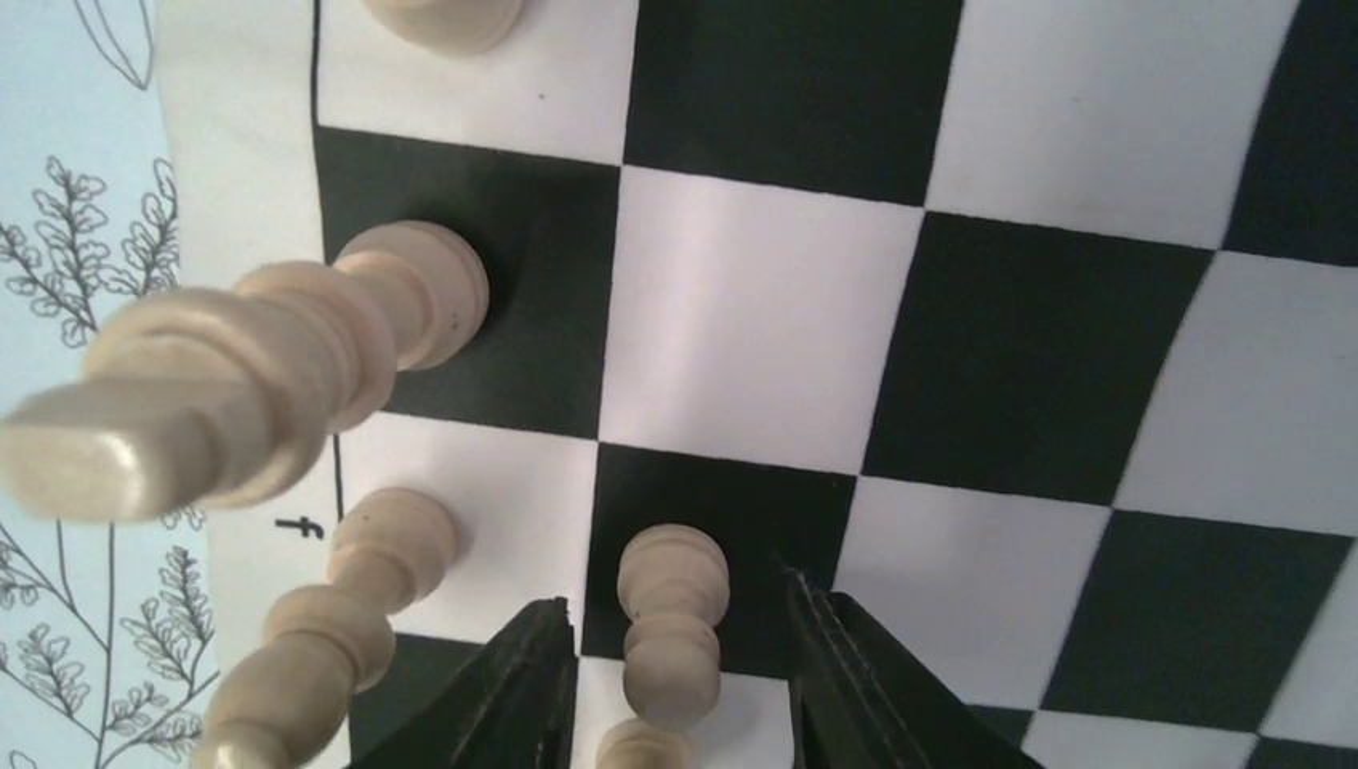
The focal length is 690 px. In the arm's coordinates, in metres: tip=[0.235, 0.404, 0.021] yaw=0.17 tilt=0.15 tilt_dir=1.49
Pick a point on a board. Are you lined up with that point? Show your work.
Board: at (916, 249)
Going straight down, the gripper lands at: (695, 635)
Gap right in the image ≈ 0.029 m
Gap up in the image ≈ 0.051 m
Image right, in the arm's axes = (cos(yaw), sin(yaw)) = (cos(0.17), sin(0.17)) = (0.986, 0.169)
Image up, in the arm's axes = (-sin(yaw), cos(yaw)) = (-0.169, 0.986)
Move = gap right × image right + gap up × image up = 0.029 × (0.986, 0.169) + 0.051 × (-0.169, 0.986) = (0.020, 0.055) m
Target = tip + move = (0.235, 0.404) + (0.020, 0.055) = (0.255, 0.459) m
Length of the move = √(0.020² + 0.055²) = 0.059 m
Lined up (within 0.02 m)? 0.059 ≥ 0.02, so no
